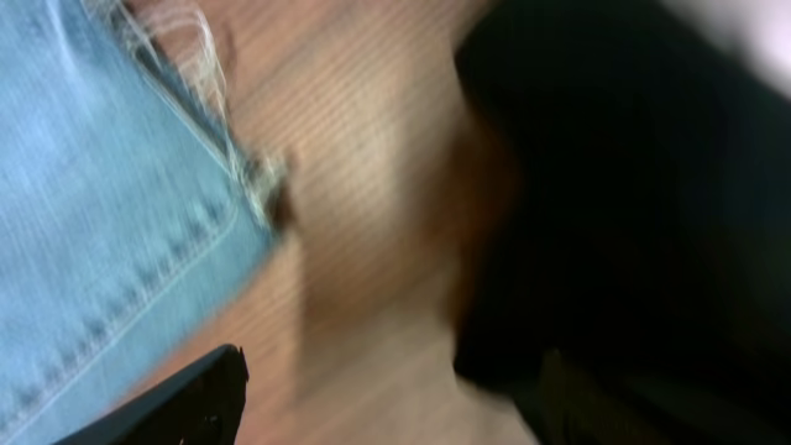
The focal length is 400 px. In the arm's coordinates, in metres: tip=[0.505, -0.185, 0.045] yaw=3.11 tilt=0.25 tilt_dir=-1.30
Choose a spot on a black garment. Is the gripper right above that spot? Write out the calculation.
Black garment: at (643, 186)
Going straight down, the gripper lands at: (402, 297)
Gap right in the image: about 0.071 m
Gap up in the image: about 0.040 m
Image right, in the arm's axes = (cos(yaw), sin(yaw)) = (cos(3.11), sin(3.11)) = (-1.000, 0.032)
Image up, in the arm's axes = (-sin(yaw), cos(yaw)) = (-0.032, -1.000)
Move = gap right * image right + gap up * image up = 0.071 * (-1.000, 0.032) + 0.040 * (-0.032, -1.000) = (-0.072, -0.038) m
New position = tip + move = (0.505, -0.185) + (-0.072, -0.038) = (0.433, -0.223) m
Length of the move = sqrt((-0.072)^2 + (-0.038)^2) = 0.081 m
Lined up (within 0.02 m)? 0.081 >= 0.02, so no
